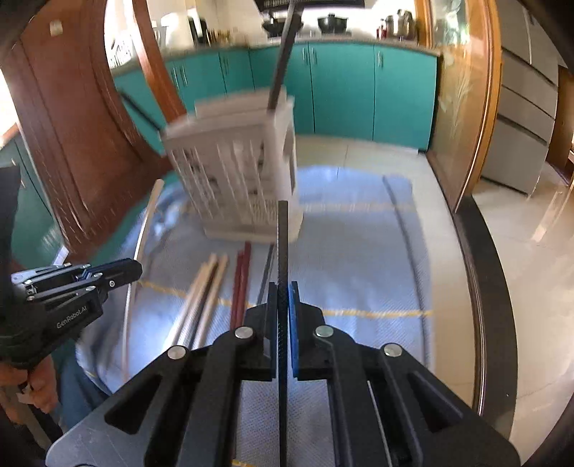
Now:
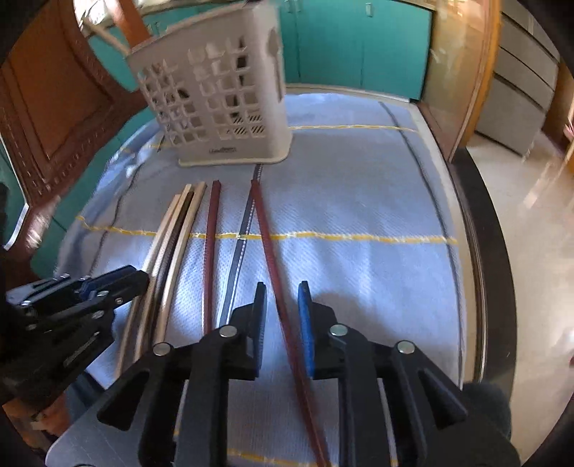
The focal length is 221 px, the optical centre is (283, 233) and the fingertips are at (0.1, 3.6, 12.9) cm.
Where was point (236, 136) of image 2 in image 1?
[255, 221]
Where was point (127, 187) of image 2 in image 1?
[157, 246]
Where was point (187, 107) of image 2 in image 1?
[216, 193]
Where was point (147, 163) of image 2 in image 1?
[177, 228]
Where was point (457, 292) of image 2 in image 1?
[425, 356]
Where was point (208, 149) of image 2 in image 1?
[232, 227]
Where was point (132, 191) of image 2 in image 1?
[163, 252]
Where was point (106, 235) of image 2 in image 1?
[139, 289]
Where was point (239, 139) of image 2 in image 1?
[257, 224]
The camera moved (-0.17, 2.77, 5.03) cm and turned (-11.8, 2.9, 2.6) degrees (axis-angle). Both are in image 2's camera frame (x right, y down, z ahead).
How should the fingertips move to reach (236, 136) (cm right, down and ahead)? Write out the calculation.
Match in image 1: (255, 221)
Lens distortion: too large to triangulate
Depth by eye: about 19.4 cm
Right of the camera: about -4.5 cm
Down from the camera: about -9.3 cm
Offset = (right, down, depth) - fingertips = (-4.5, -9.3, 19.4) - (0.1, 3.6, 12.9) = (-4.6, -12.9, 6.5) cm
Between the fingers? no
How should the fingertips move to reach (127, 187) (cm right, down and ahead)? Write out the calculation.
Match in image 1: (157, 246)
Lens distortion: too large to triangulate
Depth by eye: about 22.0 cm
Right of the camera: about -19.3 cm
Down from the camera: about -5.6 cm
Offset = (right, down, depth) - fingertips = (-19.3, -5.6, 22.0) - (0.1, 3.6, 12.9) = (-19.4, -9.2, 9.1) cm
Between the fingers? no
